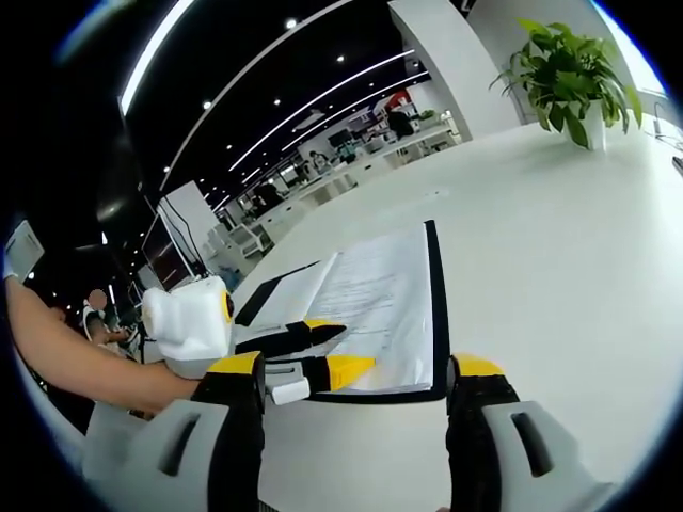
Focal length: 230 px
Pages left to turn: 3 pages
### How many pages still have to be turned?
There are 3 pages left to turn.

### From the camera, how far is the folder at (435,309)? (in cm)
22 centimetres

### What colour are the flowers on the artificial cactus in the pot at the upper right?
It's a leafy green plant, not a cactus.

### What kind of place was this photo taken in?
It was taken in an open-plan office with rows of desks.

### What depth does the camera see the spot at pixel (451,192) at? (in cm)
45 centimetres

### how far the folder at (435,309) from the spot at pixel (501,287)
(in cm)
7 centimetres

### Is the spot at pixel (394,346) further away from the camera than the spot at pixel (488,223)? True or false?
false

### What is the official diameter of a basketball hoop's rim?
A regulation basketball rim is about 46 centimetres (18 inches) across on the inside.

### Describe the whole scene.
A wide-angle view shows a white table in an open-plan office, with an open black folder of papers and a leafy potted plant on it. Black, grey and yellow gripper parts fill the lower edge, and an arm reaches in from the left beside a white device. Further back there are more desks, a few people and a dark ceiling with strip lights.

